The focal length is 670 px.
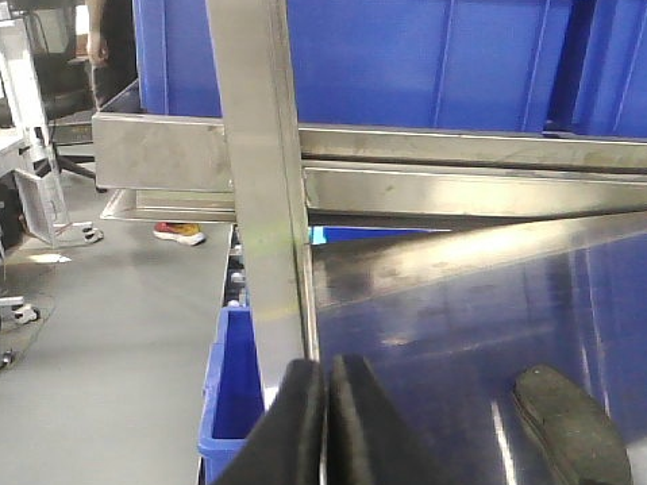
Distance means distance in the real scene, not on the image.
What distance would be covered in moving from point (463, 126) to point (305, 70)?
18.5 cm

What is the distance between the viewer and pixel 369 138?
2.101ft

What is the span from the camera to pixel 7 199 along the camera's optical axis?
2.60m

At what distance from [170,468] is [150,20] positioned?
115.7cm

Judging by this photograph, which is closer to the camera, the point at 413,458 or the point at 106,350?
the point at 413,458

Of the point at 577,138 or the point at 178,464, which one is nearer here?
the point at 577,138

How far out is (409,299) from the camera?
505 millimetres

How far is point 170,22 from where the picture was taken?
2.143ft

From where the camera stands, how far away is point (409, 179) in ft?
2.01

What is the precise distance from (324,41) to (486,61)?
6.84 inches

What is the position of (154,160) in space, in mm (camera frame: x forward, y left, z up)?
(626, 158, 78)

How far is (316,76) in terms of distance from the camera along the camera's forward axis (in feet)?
2.29

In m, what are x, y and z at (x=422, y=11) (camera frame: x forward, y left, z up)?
(0.675, -0.100, 0.235)

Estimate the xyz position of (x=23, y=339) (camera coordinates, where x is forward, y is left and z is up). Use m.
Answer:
(2.107, 0.940, -0.305)

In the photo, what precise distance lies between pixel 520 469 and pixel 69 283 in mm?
2384

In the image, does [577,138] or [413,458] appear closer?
[413,458]

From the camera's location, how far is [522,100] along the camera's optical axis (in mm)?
726

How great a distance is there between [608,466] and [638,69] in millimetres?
502

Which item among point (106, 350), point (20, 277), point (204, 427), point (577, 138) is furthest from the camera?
point (20, 277)

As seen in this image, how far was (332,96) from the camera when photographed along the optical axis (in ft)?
2.33

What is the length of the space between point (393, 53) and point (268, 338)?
1.052 ft

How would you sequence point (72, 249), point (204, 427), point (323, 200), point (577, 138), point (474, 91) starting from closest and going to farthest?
point (323, 200)
point (577, 138)
point (474, 91)
point (204, 427)
point (72, 249)

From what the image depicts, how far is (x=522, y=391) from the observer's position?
1.238ft
